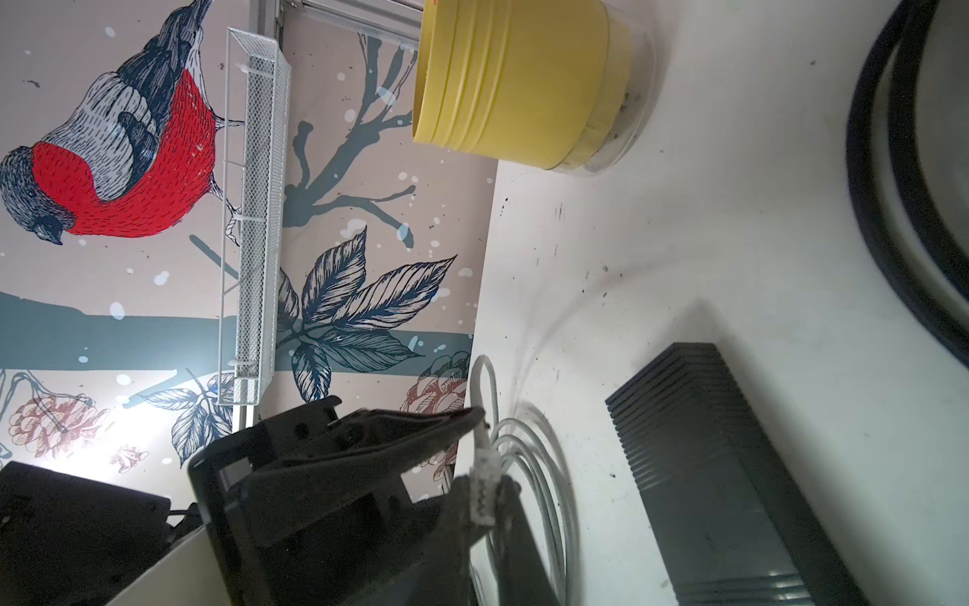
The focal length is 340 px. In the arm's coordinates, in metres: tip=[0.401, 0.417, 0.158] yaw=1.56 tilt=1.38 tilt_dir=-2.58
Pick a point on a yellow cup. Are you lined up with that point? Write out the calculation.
Yellow cup: pixel (523, 66)
Going straight down, the gripper lands at: (783, 490)
Error right in the image ≈ -0.001 m
Error up in the image ≈ 0.214 m
Image right, in the arm's axes = (cos(yaw), sin(yaw)) = (cos(1.56), sin(1.56)) = (0.011, 1.000)
Image up, in the arm's axes = (-sin(yaw), cos(yaw)) = (-1.000, 0.011)
Move = error right × image right + error up × image up = -0.001 × (0.011, 1.000) + 0.214 × (-1.000, 0.011) = (-0.214, 0.001) m
New position = tip + move = (0.401, 0.417) + (-0.214, 0.001) = (0.187, 0.418) m
Length of the move = √((-0.214)² + 0.001²) = 0.214 m
Lined up (within 0.02 m)? 0.214 ≥ 0.02, so no
